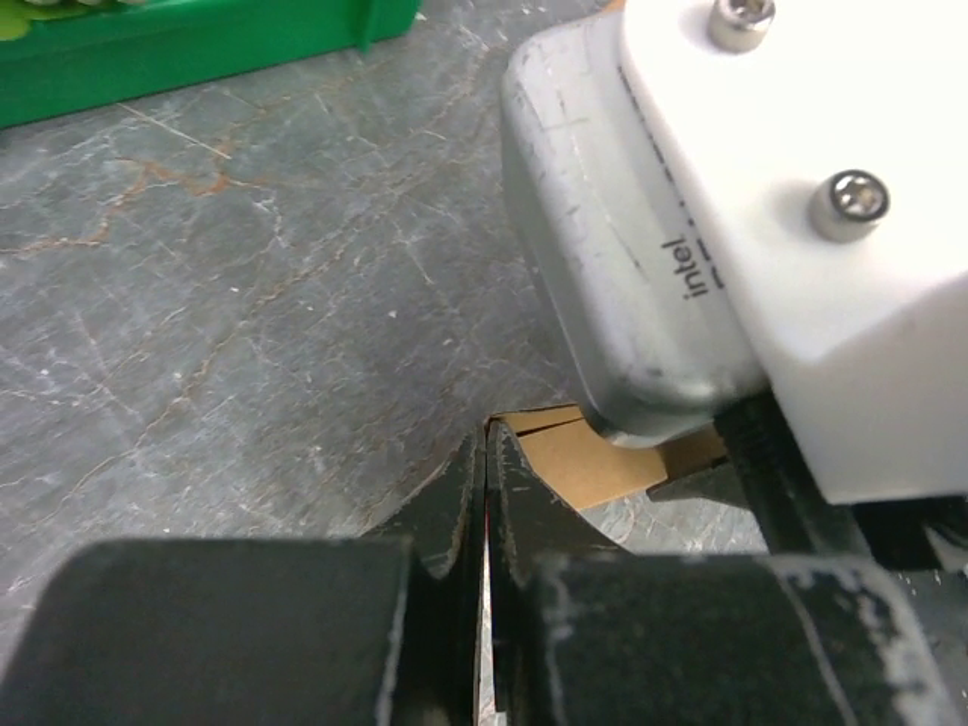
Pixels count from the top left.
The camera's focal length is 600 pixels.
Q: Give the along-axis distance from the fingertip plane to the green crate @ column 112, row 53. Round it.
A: 13 centimeters
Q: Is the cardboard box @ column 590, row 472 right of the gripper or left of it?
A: right
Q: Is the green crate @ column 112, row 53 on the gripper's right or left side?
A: left
